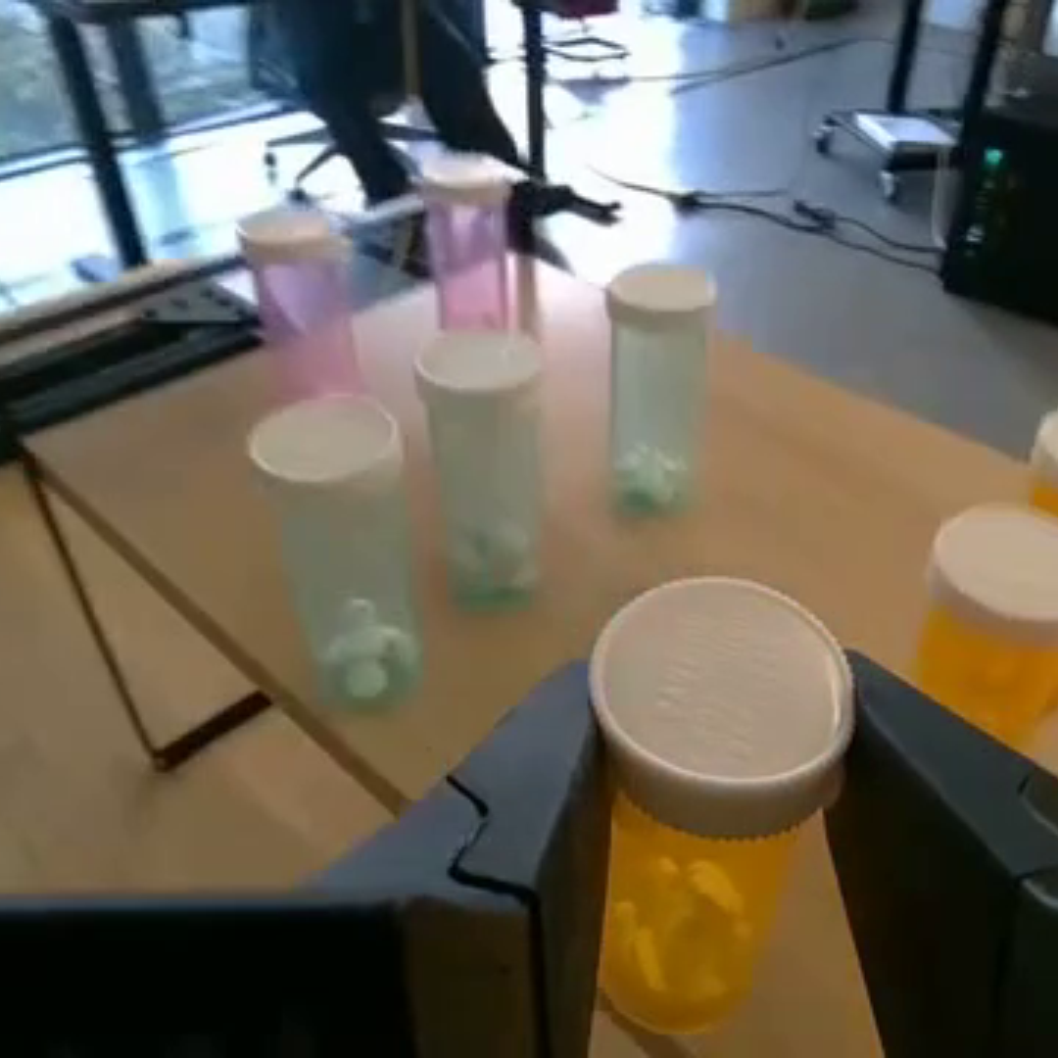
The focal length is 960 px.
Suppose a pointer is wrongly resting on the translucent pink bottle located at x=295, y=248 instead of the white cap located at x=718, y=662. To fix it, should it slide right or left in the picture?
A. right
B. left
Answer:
A. right
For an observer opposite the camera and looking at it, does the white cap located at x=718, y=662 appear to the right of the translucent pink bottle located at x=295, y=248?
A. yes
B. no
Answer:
B. no
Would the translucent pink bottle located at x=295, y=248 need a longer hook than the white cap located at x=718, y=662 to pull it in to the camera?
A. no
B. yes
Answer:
B. yes
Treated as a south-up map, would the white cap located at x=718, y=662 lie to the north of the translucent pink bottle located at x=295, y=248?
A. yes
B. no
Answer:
A. yes
